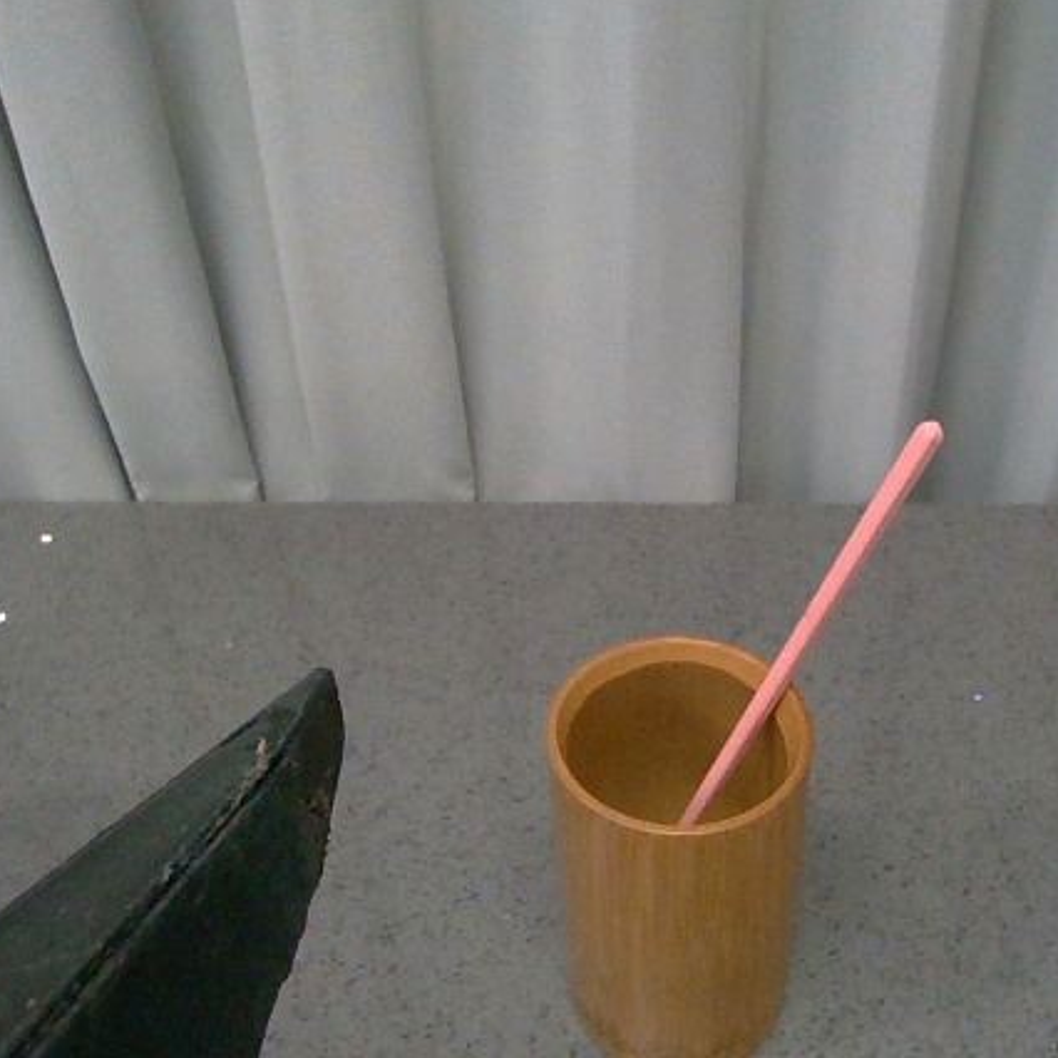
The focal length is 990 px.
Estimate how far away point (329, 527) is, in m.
0.610
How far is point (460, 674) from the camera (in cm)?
50.1
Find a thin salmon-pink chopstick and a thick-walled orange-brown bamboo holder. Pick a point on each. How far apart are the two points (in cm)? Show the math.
Thin salmon-pink chopstick: pixel (925, 443), depth: about 28.6 cm
Thick-walled orange-brown bamboo holder: pixel (681, 910), depth: about 28.3 cm
Difference across the image: about 15.2 cm
Depth difference = 28.6 - 28.3 = 0.3 cm
Straight-line distance = sqrt(difference across the image^2 + depth difference^2) = sqrt(15.2^2 + 0.3^2) = 15.2 cm
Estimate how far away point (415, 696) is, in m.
0.488
